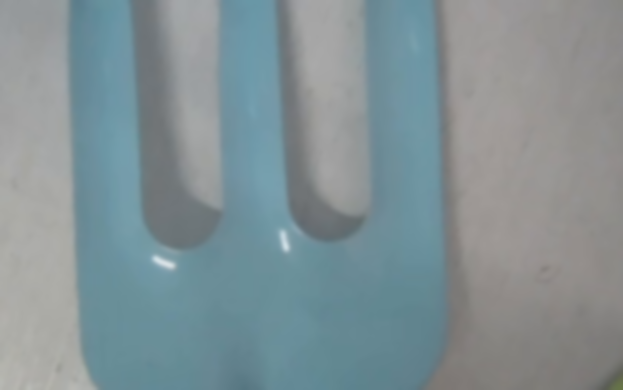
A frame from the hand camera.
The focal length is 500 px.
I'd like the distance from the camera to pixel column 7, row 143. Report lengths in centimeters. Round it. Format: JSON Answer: {"value_cm": 10}
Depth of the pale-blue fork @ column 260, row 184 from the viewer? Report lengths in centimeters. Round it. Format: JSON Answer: {"value_cm": 9}
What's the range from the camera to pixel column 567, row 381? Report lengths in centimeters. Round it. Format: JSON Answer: {"value_cm": 9}
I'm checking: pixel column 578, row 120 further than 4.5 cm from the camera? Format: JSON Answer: {"value": true}
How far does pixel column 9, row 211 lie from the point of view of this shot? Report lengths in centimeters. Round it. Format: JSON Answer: {"value_cm": 10}
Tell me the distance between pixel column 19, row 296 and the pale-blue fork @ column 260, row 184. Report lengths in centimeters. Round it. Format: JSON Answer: {"value_cm": 6}
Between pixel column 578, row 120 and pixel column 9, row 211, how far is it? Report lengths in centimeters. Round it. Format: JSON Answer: {"value_cm": 11}
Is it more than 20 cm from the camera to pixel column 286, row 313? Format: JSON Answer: {"value": false}
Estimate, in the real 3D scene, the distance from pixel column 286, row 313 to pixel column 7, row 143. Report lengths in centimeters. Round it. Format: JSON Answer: {"value_cm": 7}
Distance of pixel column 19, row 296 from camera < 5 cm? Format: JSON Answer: {"value": false}
